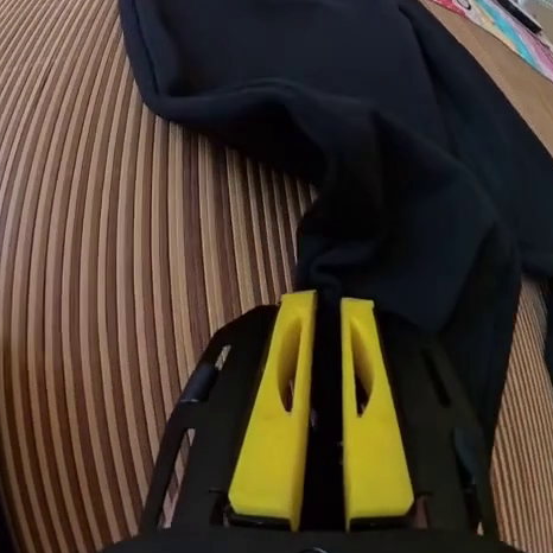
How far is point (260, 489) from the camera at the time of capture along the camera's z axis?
0.060 metres

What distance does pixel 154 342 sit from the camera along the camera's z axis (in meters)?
0.129

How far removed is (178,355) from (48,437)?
62mm

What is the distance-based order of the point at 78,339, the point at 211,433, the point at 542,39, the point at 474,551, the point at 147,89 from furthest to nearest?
the point at 542,39
the point at 147,89
the point at 78,339
the point at 211,433
the point at 474,551

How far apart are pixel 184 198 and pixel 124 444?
108 mm

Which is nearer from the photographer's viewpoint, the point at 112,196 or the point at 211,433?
the point at 211,433

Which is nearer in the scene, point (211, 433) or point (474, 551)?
point (474, 551)

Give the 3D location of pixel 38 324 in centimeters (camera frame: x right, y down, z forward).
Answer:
(-9.6, 1.7, 11.6)

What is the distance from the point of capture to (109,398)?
11.5cm

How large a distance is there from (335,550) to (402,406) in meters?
0.041

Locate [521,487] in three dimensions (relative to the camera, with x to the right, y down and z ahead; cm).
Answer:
(17.4, 15.2, 16.7)

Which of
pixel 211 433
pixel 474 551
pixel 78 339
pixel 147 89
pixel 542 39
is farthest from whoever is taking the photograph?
pixel 542 39

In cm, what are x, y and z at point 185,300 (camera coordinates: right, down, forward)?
(-3.8, 1.0, 13.9)

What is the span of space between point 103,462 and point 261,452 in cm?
7.9

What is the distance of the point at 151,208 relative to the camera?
0.487ft

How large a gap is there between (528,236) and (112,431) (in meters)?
0.318

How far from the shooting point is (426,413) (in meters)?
0.072

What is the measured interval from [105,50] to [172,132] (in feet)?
0.288

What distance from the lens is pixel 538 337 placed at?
0.737 ft

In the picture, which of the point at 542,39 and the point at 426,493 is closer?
the point at 426,493

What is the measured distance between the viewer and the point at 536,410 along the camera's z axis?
19.7 cm

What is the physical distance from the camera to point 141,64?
6.59 inches

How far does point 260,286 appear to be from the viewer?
15.2 centimetres
